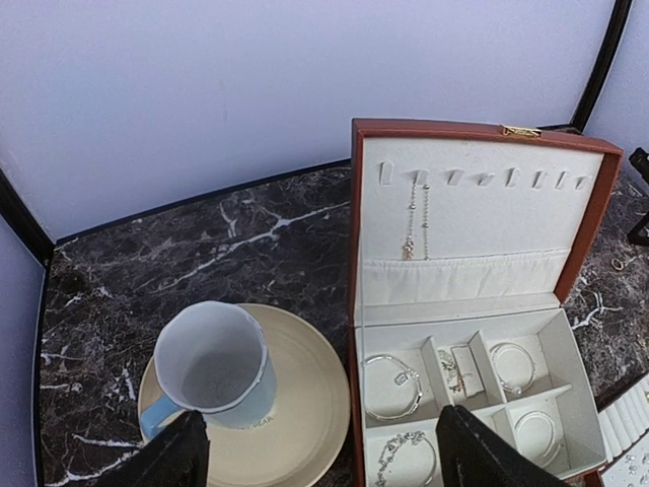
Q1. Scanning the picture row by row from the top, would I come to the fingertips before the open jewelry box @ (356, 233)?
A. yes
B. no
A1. B

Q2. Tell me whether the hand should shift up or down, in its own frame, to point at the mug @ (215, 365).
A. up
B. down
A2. B

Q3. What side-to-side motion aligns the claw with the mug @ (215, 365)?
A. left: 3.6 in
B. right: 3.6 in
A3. A

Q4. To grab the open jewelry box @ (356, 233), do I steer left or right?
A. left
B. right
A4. B

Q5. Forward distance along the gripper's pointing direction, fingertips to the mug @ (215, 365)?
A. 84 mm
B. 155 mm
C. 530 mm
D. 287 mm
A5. B

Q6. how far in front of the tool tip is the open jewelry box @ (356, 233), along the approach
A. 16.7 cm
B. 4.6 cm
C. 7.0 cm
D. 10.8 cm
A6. A

